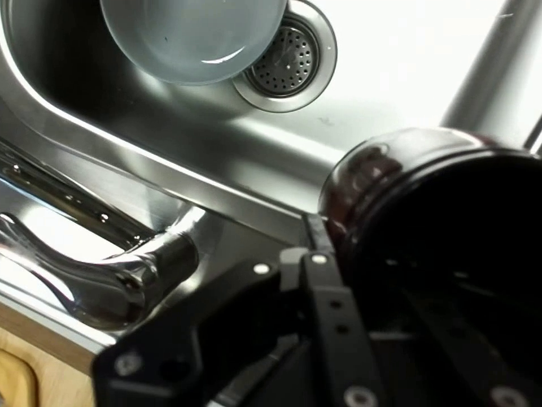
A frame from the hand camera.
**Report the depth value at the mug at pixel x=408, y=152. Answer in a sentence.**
The mug at pixel x=408, y=152 sits about 15.0 cm away.

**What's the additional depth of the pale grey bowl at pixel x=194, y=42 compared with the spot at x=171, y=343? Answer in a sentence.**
That's about 35.5 cm.

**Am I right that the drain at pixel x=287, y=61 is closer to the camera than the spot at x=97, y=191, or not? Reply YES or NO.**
NO

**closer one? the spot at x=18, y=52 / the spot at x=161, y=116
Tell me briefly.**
Closer: the spot at x=18, y=52

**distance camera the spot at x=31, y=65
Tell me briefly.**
Depth: 34.7 cm.

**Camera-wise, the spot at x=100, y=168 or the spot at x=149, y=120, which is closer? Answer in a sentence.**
The nearer one is the spot at x=100, y=168.

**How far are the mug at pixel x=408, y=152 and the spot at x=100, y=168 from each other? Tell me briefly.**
Looks like 26.6 cm.

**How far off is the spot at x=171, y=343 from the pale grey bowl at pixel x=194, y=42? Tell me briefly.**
approx 41.5 cm

